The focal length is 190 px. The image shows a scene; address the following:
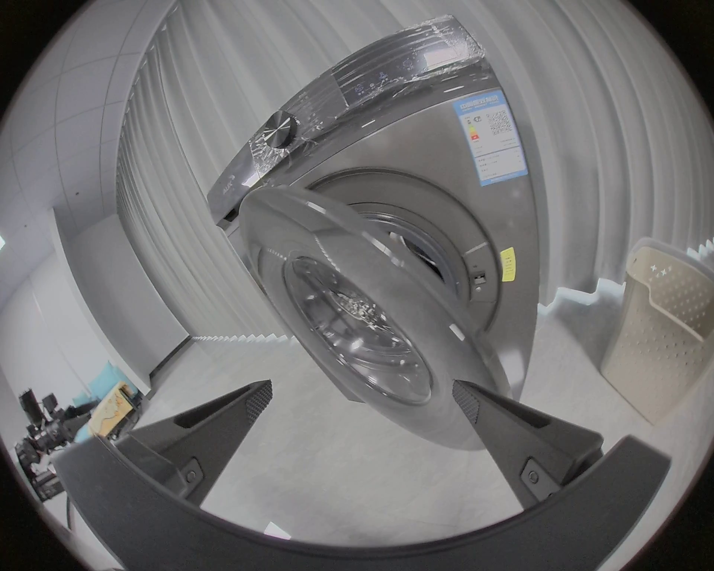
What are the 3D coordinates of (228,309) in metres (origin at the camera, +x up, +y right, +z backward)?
(-0.211, -1.145, -1.524)

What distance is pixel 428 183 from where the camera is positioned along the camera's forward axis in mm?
228

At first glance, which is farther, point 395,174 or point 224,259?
point 224,259

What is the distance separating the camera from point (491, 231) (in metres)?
0.23

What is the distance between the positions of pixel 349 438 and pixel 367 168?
770 mm

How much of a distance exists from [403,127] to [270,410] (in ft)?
3.75

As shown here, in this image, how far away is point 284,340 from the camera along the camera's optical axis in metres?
1.39

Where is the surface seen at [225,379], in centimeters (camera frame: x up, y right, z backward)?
(-72.7, -101.8, -123.3)

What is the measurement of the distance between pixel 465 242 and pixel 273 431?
99.2 centimetres

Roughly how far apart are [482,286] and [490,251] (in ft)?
0.20

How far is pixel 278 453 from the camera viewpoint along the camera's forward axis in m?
0.59

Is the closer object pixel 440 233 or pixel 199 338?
pixel 440 233

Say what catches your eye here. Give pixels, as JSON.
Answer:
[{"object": "door", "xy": [349, 312]}]

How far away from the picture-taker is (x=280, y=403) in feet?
2.76

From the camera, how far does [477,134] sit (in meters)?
0.17

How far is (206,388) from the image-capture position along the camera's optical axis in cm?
121.4

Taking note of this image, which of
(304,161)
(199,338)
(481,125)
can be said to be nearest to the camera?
(481,125)

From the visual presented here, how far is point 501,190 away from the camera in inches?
7.72
